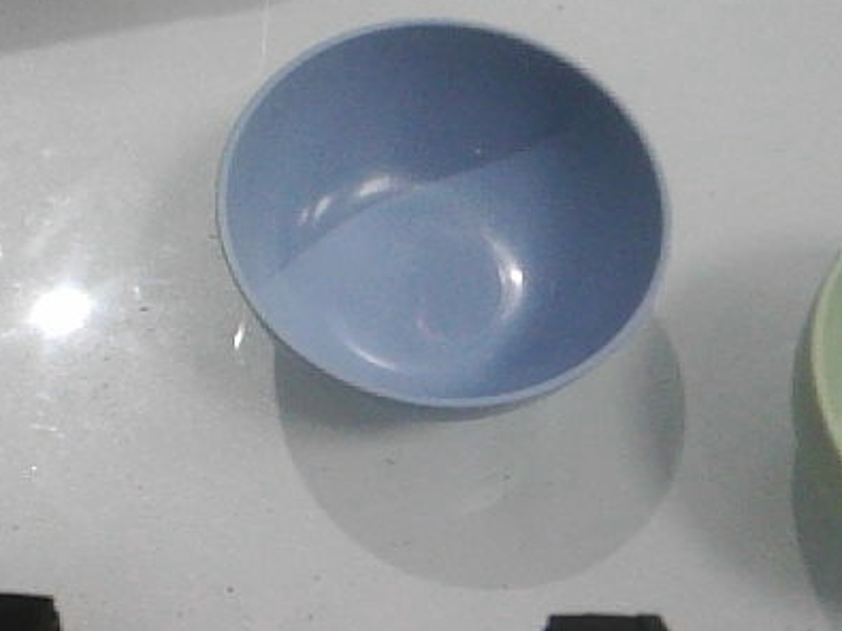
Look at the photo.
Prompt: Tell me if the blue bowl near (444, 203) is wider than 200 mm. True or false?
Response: False.

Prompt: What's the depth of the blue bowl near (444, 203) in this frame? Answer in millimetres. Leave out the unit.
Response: 368

